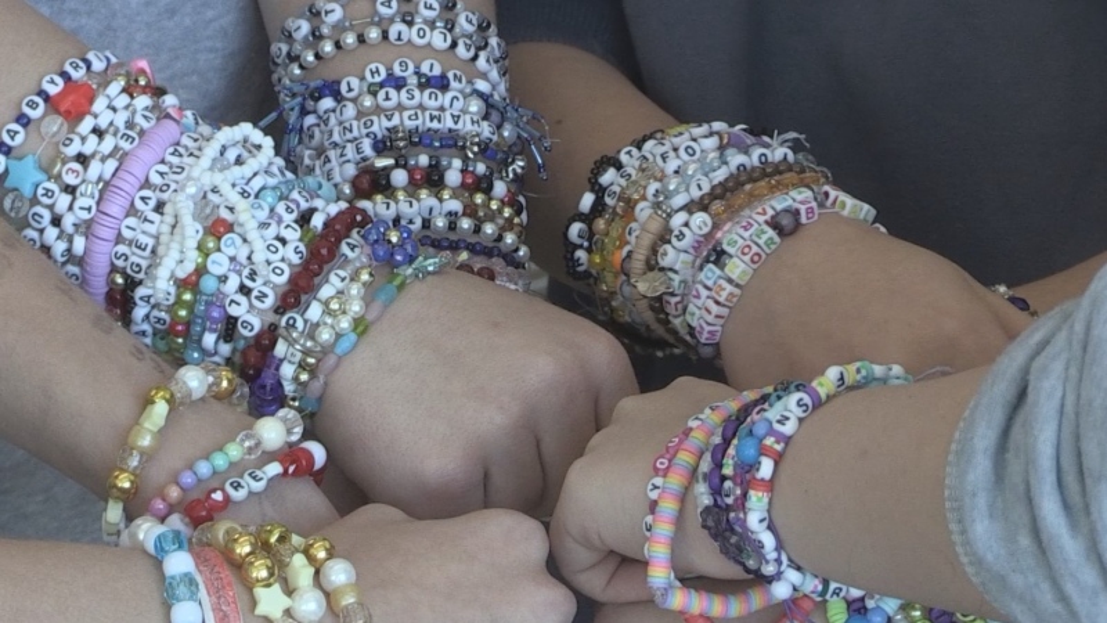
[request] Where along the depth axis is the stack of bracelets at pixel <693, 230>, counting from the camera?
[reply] 547 mm
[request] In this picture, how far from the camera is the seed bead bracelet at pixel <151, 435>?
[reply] 479 mm
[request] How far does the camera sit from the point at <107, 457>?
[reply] 489 mm
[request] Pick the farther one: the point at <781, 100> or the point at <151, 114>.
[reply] The point at <781, 100>
